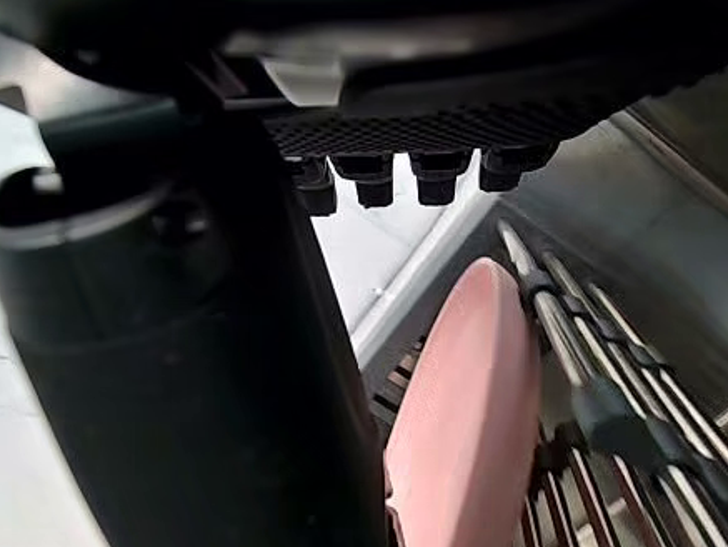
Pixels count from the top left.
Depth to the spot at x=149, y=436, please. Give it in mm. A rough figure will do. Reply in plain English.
53mm.
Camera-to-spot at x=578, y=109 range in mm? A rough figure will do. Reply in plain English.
It's roughly 68mm from the lens.
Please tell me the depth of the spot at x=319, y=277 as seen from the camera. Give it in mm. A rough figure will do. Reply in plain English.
The camera is 65mm from the spot at x=319, y=277.
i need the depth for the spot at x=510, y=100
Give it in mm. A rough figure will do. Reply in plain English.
It's about 66mm away.
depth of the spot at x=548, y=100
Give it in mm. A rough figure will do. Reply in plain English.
Looks like 65mm.
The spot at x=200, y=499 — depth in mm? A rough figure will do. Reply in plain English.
Its depth is about 56mm.
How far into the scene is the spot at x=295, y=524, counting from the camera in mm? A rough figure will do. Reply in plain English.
Somewhere near 62mm.
